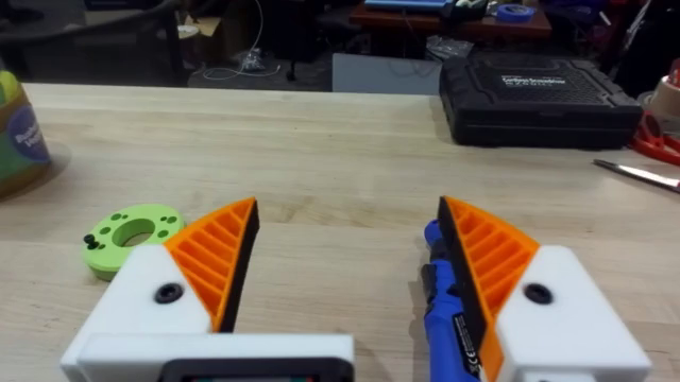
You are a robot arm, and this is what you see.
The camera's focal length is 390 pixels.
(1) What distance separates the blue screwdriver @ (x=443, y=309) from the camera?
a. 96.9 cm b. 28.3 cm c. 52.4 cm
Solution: b
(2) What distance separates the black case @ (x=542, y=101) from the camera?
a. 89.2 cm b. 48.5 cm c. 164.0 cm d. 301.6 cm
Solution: b
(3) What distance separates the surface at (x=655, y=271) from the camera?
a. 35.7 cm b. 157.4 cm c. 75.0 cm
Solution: a
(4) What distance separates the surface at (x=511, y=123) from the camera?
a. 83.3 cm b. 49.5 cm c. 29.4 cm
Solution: b
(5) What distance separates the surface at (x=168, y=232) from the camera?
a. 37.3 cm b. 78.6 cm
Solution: a
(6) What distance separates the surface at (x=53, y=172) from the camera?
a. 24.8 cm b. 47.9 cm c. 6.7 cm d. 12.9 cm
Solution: b
